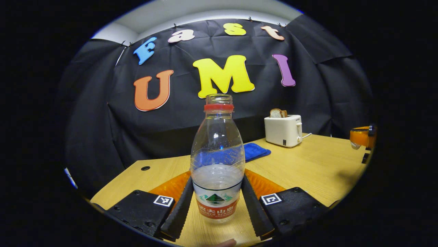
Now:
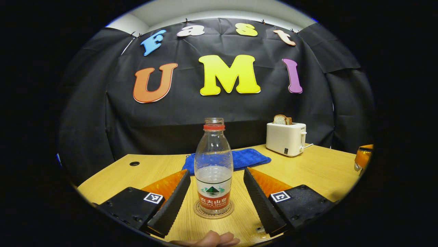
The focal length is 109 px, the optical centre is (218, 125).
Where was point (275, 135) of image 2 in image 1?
[273, 128]
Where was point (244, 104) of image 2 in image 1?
[241, 102]
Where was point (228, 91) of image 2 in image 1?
[224, 91]
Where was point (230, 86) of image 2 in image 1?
[226, 87]
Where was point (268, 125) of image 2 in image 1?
[265, 119]
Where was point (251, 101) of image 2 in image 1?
[246, 99]
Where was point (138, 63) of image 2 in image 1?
[134, 73]
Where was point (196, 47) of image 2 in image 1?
[188, 52]
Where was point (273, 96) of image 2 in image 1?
[267, 92]
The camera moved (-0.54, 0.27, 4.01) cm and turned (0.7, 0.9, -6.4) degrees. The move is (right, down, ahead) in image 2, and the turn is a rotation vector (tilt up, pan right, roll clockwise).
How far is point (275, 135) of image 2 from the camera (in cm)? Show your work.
Same point in image 1: (273, 128)
Lens distortion: too large to triangulate
Estimated depth ≈ 47.5 cm
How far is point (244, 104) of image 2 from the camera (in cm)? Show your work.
Same point in image 1: (241, 102)
Lens distortion: small
With the camera's turn undone = (241, 102) rotated by (-0.7, -0.9, 6.4) degrees = (241, 106)
Shift in x = 241 − 244 = -3 px, too small to triangulate
Estimated depth ≈ 56.4 cm
